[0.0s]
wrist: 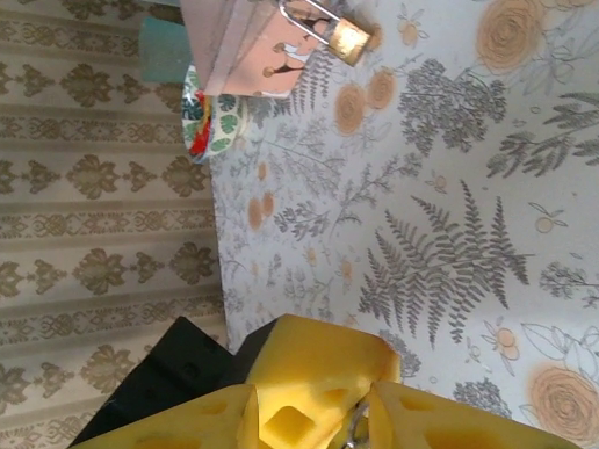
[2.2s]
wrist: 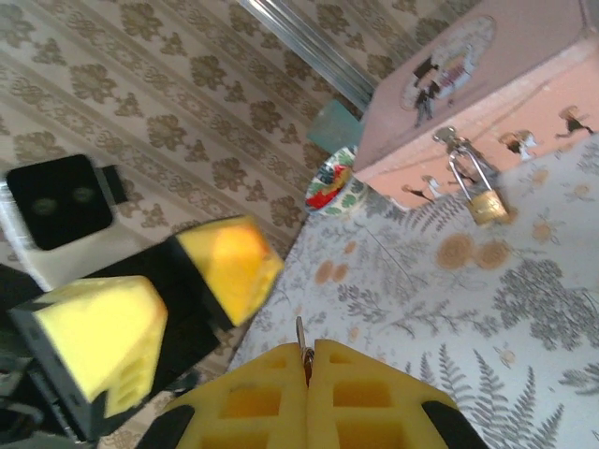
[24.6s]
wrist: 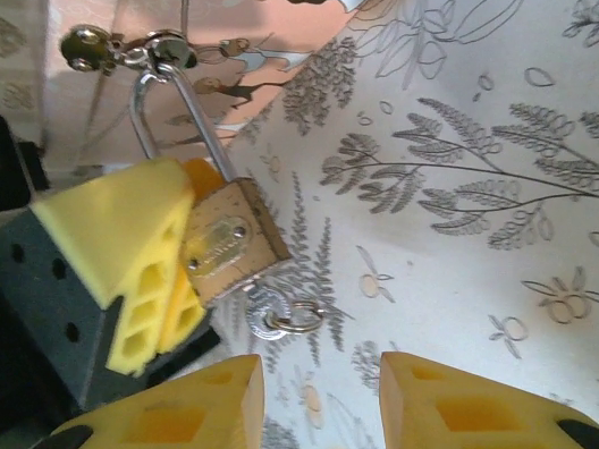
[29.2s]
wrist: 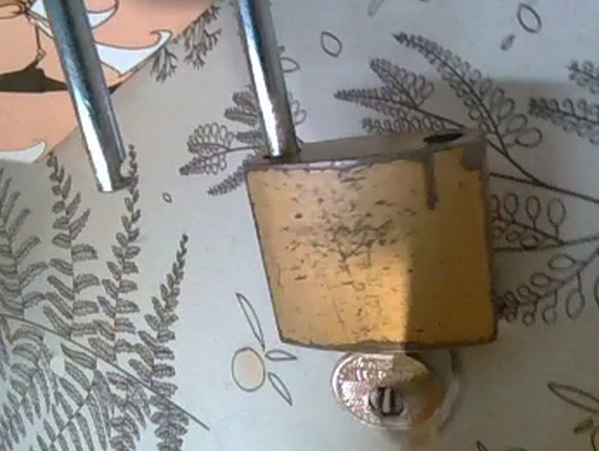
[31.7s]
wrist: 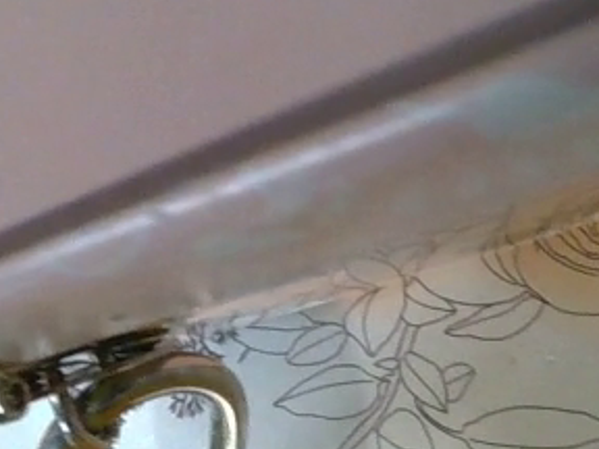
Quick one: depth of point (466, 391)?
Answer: Approx. 0.117 meters
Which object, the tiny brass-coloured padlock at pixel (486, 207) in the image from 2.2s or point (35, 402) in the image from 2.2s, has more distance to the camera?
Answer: The tiny brass-coloured padlock at pixel (486, 207) in the image from 2.2s
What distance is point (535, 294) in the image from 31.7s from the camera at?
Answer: Approx. 0.113 meters
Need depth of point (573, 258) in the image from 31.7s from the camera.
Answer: Approx. 0.111 meters
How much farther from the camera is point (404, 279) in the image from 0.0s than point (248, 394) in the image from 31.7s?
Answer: 0.185 meters
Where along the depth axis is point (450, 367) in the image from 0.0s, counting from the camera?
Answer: Approx. 0.283 meters
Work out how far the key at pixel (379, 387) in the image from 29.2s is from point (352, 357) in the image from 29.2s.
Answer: Approx. 0.006 meters
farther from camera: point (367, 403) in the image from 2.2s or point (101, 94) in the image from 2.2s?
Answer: Point (101, 94) in the image from 2.2s
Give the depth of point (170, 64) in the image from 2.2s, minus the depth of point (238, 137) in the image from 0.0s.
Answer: 0.092 meters
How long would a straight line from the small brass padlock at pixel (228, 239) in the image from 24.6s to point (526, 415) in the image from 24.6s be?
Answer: Approx. 0.078 meters
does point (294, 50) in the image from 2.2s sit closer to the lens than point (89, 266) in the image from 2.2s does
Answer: No
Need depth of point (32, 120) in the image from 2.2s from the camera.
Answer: Approx. 0.567 meters
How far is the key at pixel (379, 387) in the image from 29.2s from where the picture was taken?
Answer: Approx. 0.091 meters
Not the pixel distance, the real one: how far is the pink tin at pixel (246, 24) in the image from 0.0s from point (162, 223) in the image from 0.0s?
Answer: Approx. 0.430 meters
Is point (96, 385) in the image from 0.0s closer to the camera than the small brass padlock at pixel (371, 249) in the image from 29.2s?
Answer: No
